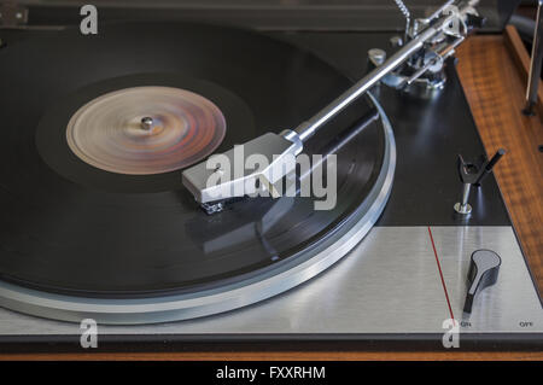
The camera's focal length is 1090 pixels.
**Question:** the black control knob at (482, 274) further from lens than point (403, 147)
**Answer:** no

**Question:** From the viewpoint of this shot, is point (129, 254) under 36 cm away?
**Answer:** no

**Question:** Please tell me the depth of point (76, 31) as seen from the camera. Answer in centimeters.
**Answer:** roughly 78.2 cm

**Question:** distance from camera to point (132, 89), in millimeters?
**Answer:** roughly 741 mm

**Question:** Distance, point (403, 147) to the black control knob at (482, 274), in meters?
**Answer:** roughly 0.137 m

